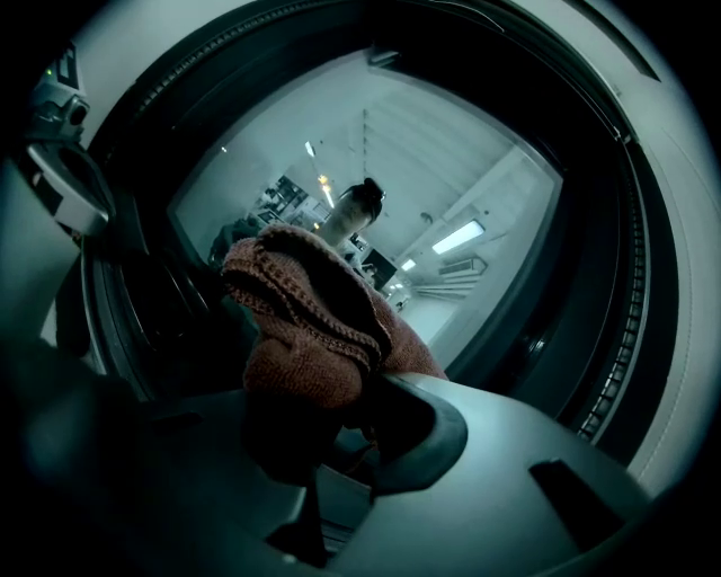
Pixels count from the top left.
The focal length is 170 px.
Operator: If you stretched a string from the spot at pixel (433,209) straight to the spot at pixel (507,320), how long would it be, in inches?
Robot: 97.5
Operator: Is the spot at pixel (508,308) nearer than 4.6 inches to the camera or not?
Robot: no
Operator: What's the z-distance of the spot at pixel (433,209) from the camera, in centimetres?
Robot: 224.4
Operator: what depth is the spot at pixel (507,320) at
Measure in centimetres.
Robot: 20.8
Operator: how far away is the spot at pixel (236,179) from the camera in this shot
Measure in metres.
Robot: 0.380
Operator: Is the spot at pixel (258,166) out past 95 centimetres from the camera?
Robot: no
